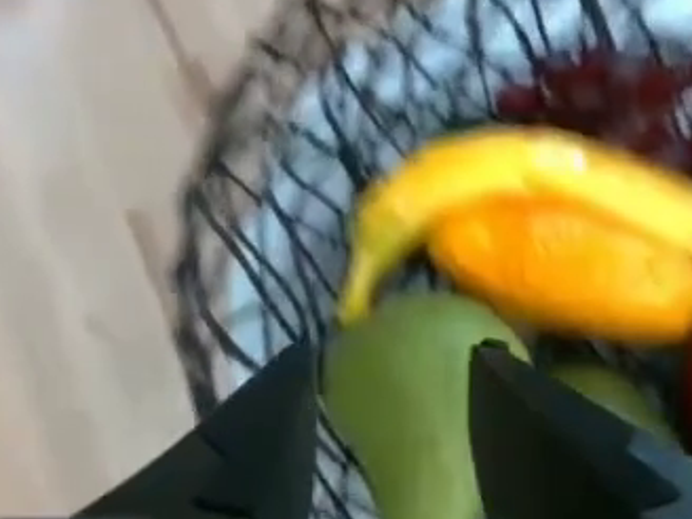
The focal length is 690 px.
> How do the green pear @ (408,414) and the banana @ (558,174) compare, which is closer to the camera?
The green pear sits closer.
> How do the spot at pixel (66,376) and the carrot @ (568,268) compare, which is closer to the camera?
The carrot @ (568,268) sits closer.
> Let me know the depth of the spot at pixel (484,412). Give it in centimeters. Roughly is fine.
9 cm, roughly.
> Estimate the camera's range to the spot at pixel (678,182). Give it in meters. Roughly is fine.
Close to 0.29 m.
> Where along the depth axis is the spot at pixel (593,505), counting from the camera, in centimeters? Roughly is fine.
It's 6 cm away.
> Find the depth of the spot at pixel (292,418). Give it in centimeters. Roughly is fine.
8 cm, roughly.
